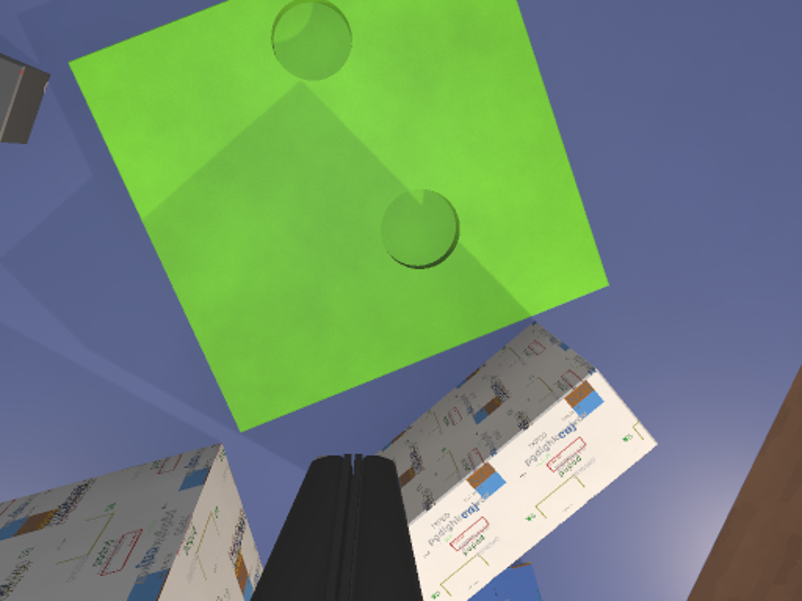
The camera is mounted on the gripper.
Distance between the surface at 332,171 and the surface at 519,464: 161 millimeters
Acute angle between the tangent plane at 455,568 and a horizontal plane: 0 deg
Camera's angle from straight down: 12 deg
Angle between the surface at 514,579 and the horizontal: 44 deg
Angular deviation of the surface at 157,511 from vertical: 0 deg
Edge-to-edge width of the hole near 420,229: 40 millimeters
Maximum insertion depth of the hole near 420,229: 12 millimeters
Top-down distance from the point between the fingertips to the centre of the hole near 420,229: 45 millimeters
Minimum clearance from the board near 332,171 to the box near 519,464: 7 millimeters
